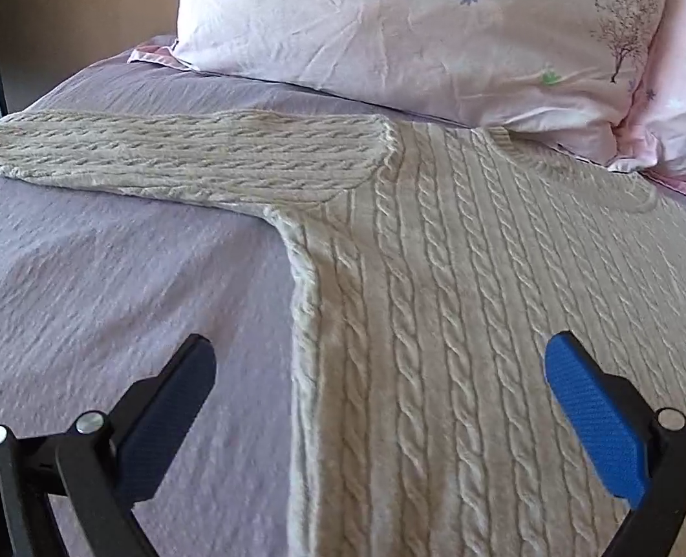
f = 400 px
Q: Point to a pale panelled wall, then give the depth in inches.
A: not in view
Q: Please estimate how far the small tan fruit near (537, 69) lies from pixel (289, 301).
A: not visible
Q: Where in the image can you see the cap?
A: no cap in this image
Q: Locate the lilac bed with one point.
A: (61, 297)
